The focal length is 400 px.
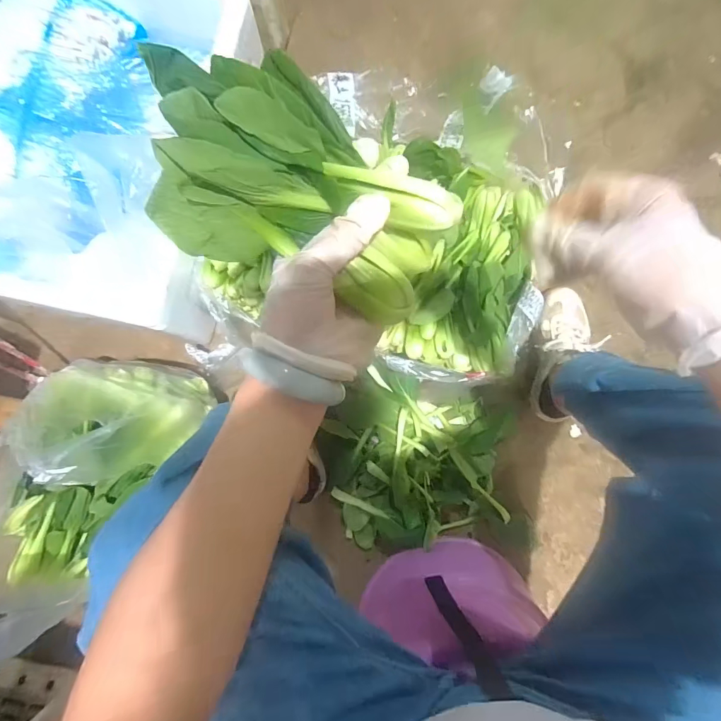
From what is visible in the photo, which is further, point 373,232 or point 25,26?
point 25,26

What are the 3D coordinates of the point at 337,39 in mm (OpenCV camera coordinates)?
(-46, -647, 809)

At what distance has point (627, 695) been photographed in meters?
0.33

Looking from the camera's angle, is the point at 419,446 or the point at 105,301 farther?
the point at 419,446

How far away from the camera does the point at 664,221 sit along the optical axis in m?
0.23

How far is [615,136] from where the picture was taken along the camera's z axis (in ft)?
2.55

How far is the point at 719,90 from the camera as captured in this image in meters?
0.82

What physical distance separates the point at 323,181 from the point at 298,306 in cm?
7.0

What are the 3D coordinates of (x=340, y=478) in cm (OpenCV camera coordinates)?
(-3.6, 21.2, 72.0)

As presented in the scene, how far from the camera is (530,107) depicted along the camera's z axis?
22.77 inches

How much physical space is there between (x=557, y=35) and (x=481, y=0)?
0.21 meters

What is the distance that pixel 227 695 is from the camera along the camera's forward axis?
10.14 inches

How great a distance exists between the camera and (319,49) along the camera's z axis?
2.670 ft

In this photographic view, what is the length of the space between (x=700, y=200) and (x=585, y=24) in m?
0.41

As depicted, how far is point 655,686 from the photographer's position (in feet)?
1.05

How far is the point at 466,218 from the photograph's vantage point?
0.65 metres

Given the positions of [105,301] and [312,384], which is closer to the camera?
[312,384]

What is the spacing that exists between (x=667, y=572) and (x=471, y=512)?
1.294 feet

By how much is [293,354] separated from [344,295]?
55 millimetres

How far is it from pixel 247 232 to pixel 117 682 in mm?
241

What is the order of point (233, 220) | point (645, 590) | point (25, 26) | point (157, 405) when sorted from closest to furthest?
point (233, 220), point (645, 590), point (157, 405), point (25, 26)

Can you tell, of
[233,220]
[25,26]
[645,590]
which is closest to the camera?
[233,220]

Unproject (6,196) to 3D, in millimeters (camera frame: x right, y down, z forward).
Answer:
(-446, -206, 506)
